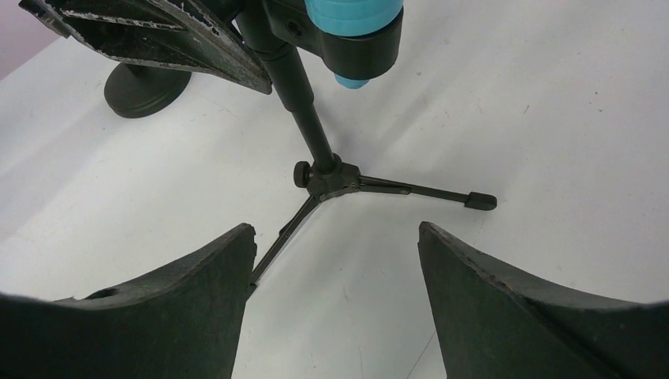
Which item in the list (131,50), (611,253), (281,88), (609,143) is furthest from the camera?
(609,143)

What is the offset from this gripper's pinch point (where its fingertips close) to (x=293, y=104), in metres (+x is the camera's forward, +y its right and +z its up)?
(0.034, -0.023, 0.064)

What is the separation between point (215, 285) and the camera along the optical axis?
101mm

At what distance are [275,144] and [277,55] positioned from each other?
7.34 inches

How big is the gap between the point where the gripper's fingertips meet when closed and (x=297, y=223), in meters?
0.141

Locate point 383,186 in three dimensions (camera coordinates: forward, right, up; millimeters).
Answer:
(275, 37, 4)

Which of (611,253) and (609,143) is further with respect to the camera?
(609,143)

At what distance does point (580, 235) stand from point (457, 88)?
163 mm

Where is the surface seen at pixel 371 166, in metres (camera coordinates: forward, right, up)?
(0.301, 0.031, 0.022)

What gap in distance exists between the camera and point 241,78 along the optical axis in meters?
0.140

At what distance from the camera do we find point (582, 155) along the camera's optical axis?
0.266 metres

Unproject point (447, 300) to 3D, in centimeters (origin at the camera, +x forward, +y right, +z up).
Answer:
(11.2, 3.6, -3.6)

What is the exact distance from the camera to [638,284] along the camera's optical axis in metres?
0.218

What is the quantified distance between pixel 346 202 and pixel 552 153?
172 millimetres

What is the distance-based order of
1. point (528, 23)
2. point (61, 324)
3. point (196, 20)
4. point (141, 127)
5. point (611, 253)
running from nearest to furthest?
point (61, 324) < point (196, 20) < point (611, 253) < point (528, 23) < point (141, 127)

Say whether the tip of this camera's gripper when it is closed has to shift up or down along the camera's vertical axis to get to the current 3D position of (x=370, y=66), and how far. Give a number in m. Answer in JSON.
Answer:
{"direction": "up", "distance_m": 0.062}

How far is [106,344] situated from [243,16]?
0.411 feet

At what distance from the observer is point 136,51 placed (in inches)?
5.69

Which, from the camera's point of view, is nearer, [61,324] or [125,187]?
[61,324]

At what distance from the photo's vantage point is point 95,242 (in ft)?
1.065

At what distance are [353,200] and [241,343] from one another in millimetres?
141

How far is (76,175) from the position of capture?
0.372 meters

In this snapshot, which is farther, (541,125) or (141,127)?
(141,127)

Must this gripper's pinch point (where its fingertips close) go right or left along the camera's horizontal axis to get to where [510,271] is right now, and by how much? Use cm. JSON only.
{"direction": "right", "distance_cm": 4.7}

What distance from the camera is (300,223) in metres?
0.289

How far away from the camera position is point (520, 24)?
1.125 feet

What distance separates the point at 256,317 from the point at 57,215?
0.258m
